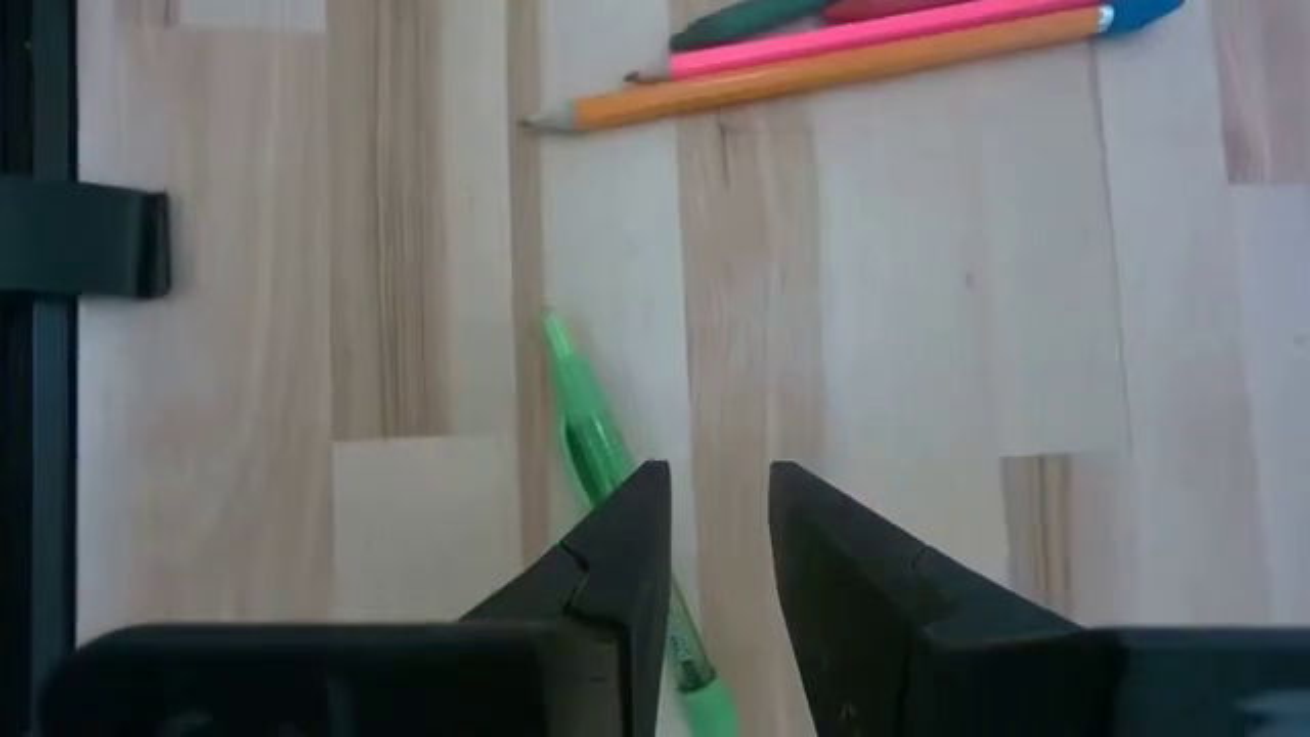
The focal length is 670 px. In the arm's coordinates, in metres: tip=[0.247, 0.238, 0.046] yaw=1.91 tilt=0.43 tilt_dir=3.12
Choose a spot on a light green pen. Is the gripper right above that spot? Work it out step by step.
Light green pen: pixel (584, 420)
Spot straight below the gripper: (660, 456)
Gap right in the image ≈ -0.019 m
Gap up in the image ≈ 0.010 m
Image right, in the arm's axes = (cos(yaw), sin(yaw)) = (cos(1.91), sin(1.91)) = (-0.333, 0.943)
Image up, in the arm's axes = (-sin(yaw), cos(yaw)) = (-0.943, -0.333)
Move = gap right · image right + gap up · image up = -0.019 · (-0.333, 0.943) + 0.010 · (-0.943, -0.333) = (-0.003, -0.021) m
New position = tip + move = (0.247, 0.238) + (-0.003, -0.021) = (0.244, 0.217) m
Distance to move = √((-0.003)² + (-0.021)²) = 0.021 m
Lined up (within 0.02 m)? 0.021 ≥ 0.02, so no
